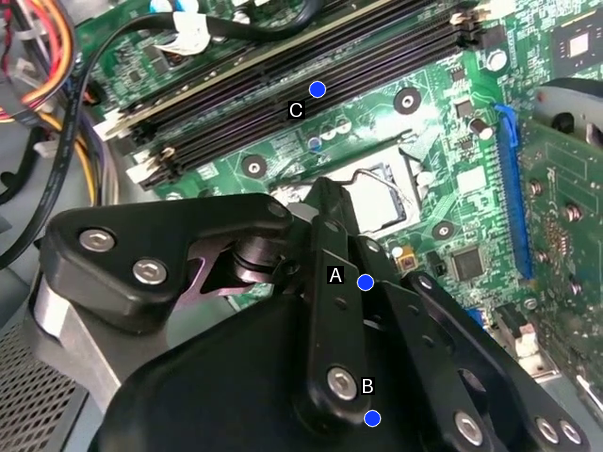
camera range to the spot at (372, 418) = 6.7 cm
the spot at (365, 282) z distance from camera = 10.8 cm
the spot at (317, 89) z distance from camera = 15.5 cm
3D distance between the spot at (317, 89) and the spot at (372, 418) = 12.7 cm
